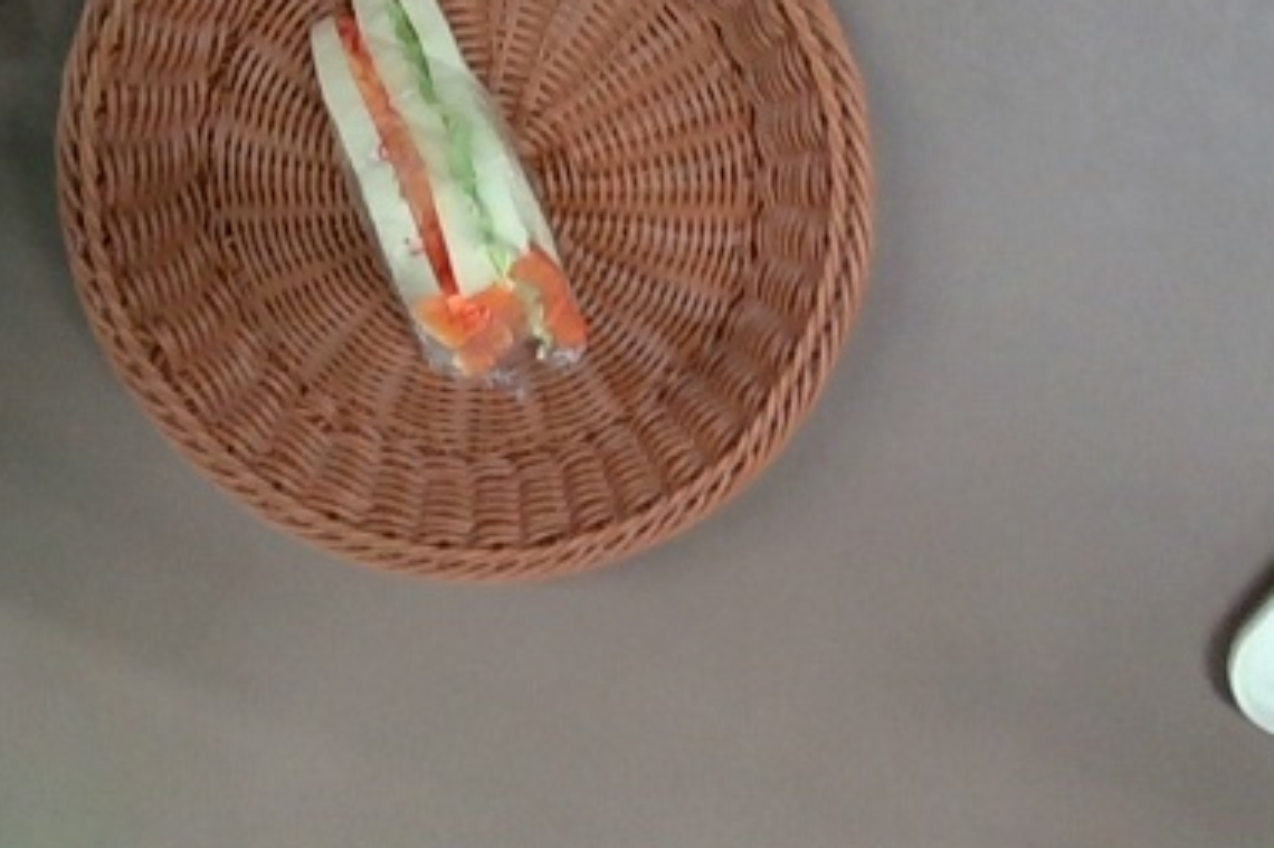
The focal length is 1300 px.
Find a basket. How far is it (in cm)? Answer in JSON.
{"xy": [695, 360], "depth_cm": 52.4}
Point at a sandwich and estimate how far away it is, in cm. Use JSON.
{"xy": [440, 186], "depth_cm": 41.3}
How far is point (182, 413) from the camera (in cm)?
49.2
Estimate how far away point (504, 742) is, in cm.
60.0
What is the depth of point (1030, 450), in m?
0.549
